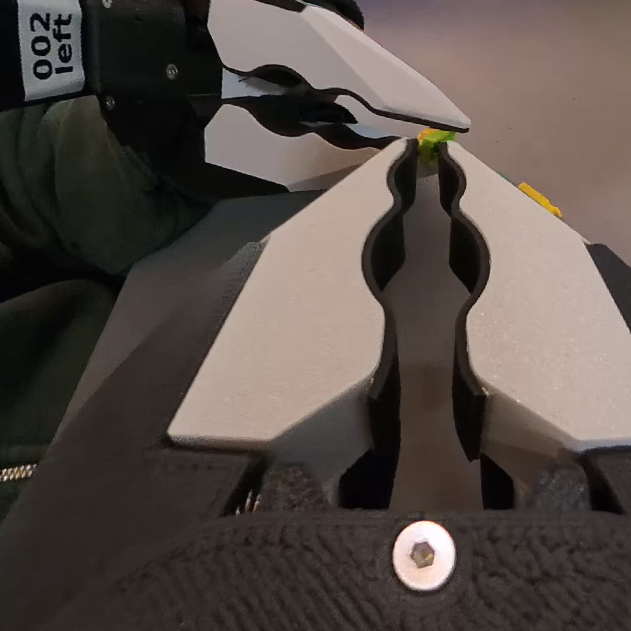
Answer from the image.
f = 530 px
- Guess how far point (95, 337) is from the lens. A rough figure will do.
- Maybe 35 cm.
- Tell me which of point (581, 271) and point (282, 164) is more distant from the lens.
- Looks like point (282, 164).
- Measured from the camera, is point (461, 56) farther than point (550, 464)?
- yes
- How far away from the viewer does point (183, 464) sit? A rough figure will do.
- Roughly 7 cm from the viewpoint.
- Distance from point (95, 337) to point (282, 164)? A rough figure will do.
- Around 21 cm.
